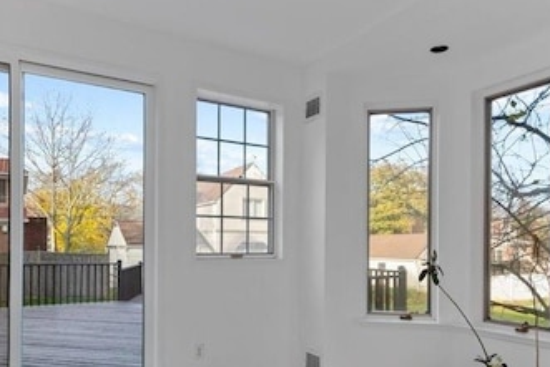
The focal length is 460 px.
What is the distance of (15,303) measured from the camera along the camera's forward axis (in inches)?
116

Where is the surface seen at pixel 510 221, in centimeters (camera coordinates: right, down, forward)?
(180, 31, 349)

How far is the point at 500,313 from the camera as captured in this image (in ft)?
11.3

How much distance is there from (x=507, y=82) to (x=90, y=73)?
305 cm

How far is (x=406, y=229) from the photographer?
3.90 metres

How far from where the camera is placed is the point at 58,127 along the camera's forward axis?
3307mm

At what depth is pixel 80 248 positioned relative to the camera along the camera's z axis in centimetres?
323

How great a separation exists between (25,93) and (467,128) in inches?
129

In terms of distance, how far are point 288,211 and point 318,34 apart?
144 centimetres

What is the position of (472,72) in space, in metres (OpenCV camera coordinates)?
(1.58, -0.86, 3.82)

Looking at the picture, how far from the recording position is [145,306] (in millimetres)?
3391

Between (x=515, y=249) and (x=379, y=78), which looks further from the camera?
(x=379, y=78)

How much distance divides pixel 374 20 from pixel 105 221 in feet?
7.68

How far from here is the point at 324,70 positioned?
3972mm

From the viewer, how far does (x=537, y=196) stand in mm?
3354

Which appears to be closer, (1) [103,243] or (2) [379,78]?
(1) [103,243]

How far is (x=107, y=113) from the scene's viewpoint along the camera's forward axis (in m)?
3.47

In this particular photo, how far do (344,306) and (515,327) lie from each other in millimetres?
1297

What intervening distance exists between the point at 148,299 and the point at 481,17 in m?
3.00

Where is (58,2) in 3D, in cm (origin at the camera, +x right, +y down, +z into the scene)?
(-140, -115, 319)
